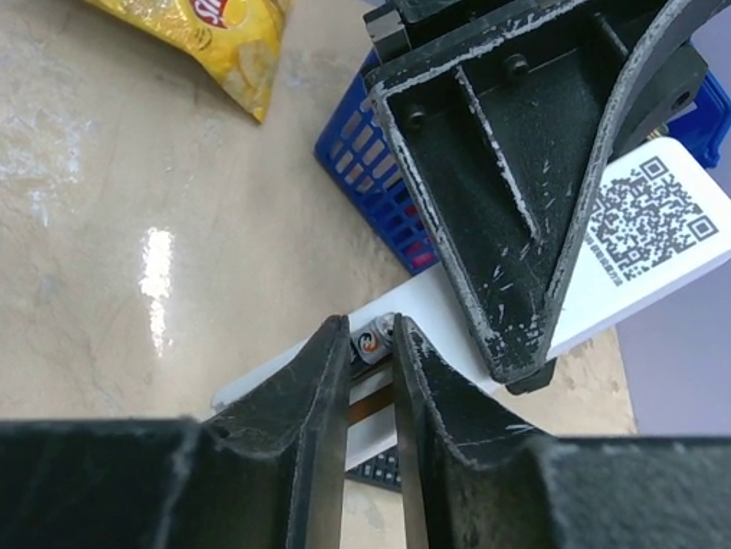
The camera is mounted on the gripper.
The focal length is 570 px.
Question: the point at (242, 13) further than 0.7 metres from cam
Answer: no

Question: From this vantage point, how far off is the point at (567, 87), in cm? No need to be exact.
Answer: about 15 centimetres

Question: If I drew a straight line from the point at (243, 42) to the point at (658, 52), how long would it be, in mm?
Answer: about 436 millimetres

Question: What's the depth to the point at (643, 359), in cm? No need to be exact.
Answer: about 68 centimetres

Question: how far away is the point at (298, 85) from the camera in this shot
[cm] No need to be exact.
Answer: about 57 centimetres

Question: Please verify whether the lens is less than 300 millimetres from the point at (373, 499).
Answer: no

